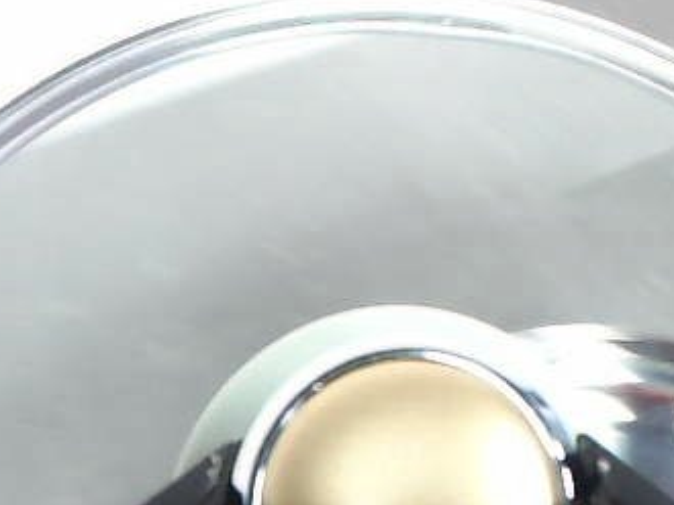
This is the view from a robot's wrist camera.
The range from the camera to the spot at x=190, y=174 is 28.4 in.
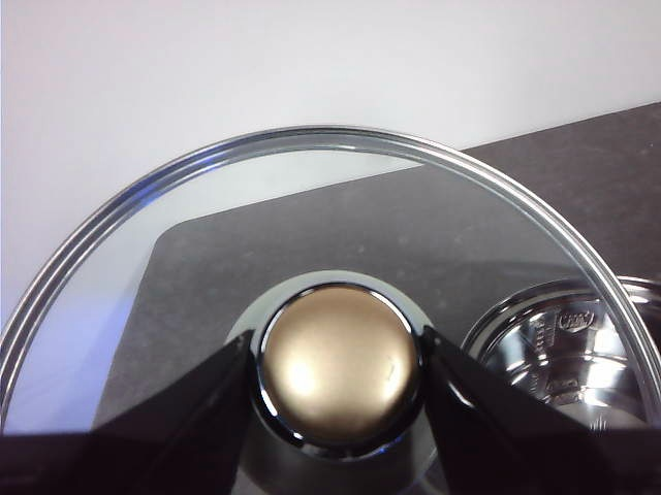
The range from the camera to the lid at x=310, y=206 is 33.2 in.
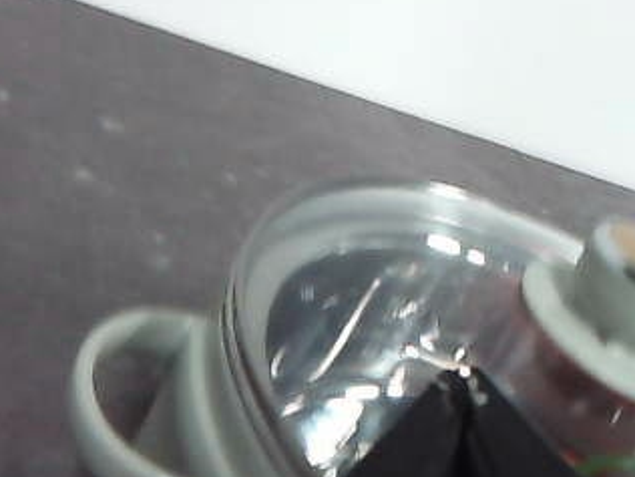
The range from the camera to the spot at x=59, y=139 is 22.6 in.
